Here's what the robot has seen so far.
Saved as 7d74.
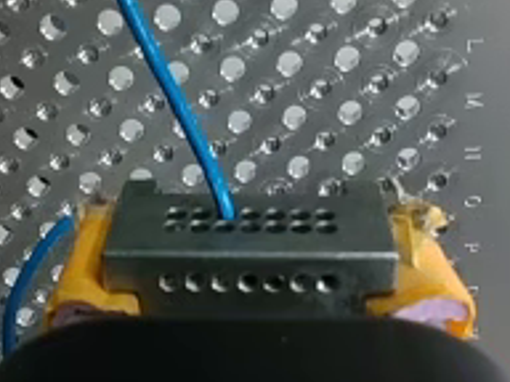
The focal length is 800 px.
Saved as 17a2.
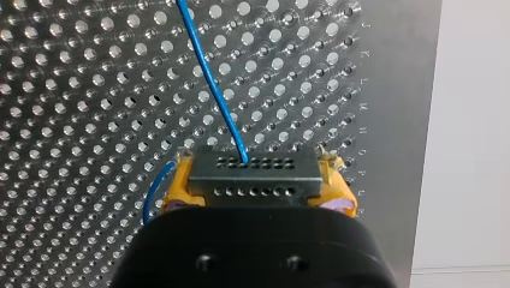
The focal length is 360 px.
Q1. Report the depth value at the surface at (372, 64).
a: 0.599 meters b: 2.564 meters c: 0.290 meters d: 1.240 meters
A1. c

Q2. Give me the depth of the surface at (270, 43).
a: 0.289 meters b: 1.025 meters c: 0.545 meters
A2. a

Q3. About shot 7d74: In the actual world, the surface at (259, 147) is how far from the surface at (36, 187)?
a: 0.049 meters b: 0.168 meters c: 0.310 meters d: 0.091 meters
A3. d

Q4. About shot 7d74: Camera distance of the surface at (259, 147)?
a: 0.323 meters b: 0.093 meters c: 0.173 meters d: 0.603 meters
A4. a

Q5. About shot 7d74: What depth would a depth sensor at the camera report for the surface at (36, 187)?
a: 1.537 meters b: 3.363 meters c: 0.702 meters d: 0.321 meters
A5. d

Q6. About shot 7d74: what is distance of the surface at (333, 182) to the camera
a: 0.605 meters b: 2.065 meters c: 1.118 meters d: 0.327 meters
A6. d

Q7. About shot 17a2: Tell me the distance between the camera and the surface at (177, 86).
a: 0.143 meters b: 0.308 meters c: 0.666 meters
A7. b

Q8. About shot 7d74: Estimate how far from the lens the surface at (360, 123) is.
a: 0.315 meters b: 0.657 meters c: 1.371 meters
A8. a

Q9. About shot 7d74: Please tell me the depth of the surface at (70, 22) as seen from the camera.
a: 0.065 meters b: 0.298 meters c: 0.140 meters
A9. b

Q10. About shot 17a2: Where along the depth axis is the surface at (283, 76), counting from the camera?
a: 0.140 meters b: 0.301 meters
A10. b

